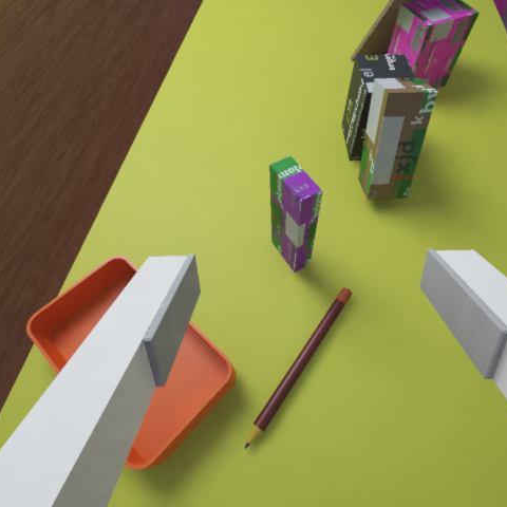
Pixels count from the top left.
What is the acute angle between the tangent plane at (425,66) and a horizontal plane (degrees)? 90 degrees
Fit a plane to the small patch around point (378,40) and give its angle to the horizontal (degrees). 60 degrees
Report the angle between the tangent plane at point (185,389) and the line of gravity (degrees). 90 degrees
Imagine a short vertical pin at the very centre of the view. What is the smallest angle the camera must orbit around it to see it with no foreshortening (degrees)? 60 degrees
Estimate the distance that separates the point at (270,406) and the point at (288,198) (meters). 0.152 metres
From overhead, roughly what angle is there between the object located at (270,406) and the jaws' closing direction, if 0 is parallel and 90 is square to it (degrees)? 54 degrees
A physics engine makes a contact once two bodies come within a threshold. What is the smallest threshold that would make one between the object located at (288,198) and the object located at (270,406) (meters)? 0.039 metres
